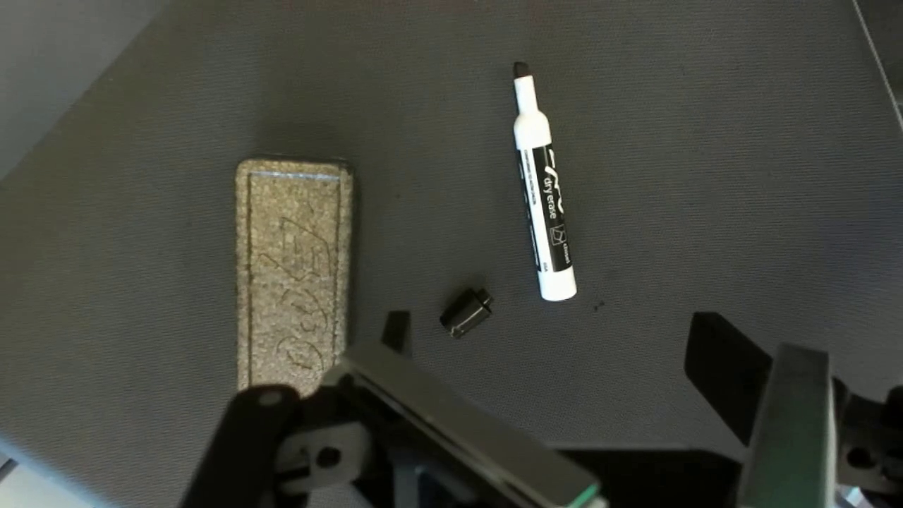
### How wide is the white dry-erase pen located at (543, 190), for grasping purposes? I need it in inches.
0.7 inches.

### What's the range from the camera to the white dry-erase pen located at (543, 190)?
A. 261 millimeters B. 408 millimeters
A

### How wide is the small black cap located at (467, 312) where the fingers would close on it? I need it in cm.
1.9 centimeters.

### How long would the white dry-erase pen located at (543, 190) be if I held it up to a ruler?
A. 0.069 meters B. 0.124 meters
B

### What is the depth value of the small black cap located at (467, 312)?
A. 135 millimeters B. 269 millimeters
B

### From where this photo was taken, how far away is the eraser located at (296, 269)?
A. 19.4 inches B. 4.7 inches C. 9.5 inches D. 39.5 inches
C

